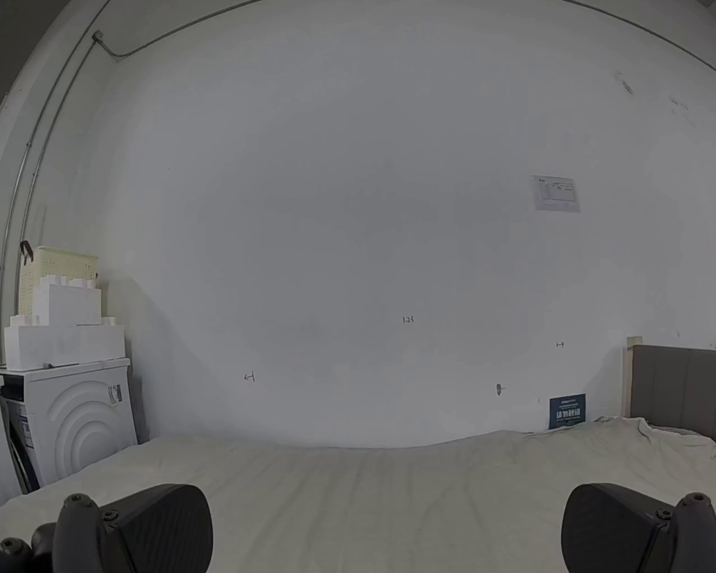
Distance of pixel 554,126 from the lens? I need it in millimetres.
1193 mm
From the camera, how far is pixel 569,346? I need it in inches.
41.9 in
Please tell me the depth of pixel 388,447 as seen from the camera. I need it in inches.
43.0 in
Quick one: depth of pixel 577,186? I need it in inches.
45.1 in
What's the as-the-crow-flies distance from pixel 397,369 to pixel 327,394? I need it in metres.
0.284 m
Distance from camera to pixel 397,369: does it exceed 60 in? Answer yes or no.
no
